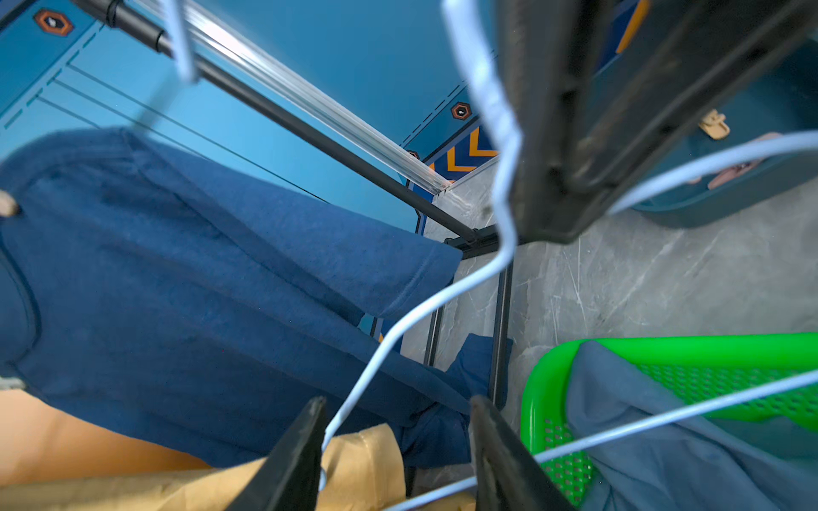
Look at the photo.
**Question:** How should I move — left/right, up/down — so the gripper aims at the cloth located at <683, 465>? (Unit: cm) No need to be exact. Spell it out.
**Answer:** twenty centimetres right and thirteen centimetres down

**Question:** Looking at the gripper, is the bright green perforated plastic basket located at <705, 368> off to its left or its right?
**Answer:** right

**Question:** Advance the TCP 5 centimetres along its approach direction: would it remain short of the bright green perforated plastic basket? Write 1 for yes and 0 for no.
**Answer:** 1

